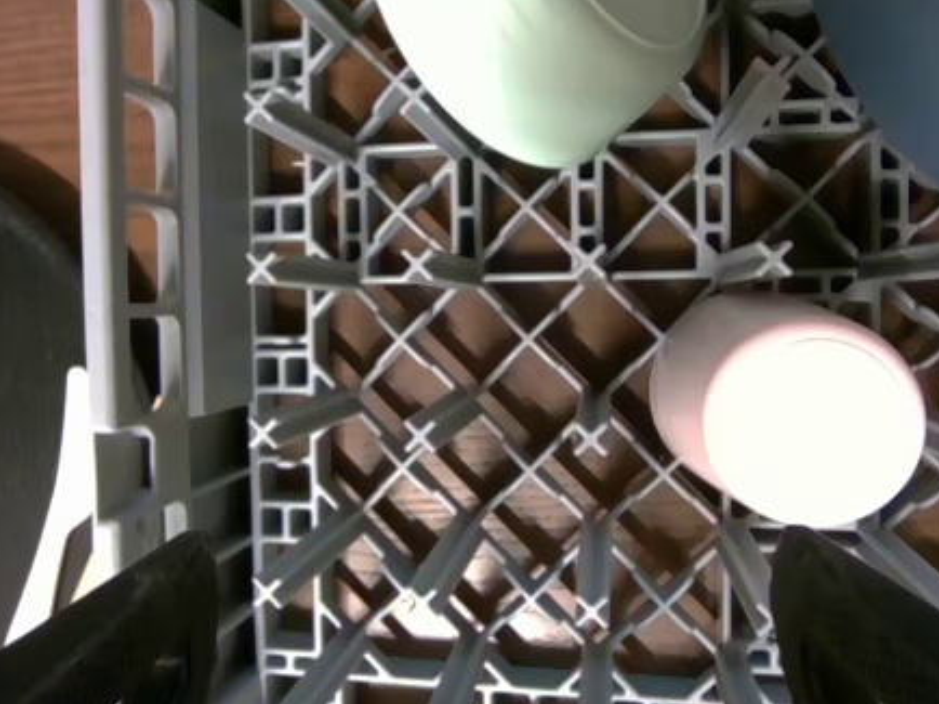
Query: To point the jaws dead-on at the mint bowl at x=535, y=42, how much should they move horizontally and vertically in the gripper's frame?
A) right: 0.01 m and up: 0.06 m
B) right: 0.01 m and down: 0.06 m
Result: A) right: 0.01 m and up: 0.06 m
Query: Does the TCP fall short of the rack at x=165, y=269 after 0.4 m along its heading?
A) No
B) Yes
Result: A) No
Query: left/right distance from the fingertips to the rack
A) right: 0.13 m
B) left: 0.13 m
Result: B) left: 0.13 m
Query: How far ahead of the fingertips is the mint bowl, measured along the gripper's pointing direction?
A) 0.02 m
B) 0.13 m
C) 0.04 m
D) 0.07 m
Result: B) 0.13 m
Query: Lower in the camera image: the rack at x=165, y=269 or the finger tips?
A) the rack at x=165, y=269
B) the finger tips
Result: B) the finger tips
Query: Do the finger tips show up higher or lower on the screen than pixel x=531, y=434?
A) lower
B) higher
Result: A) lower
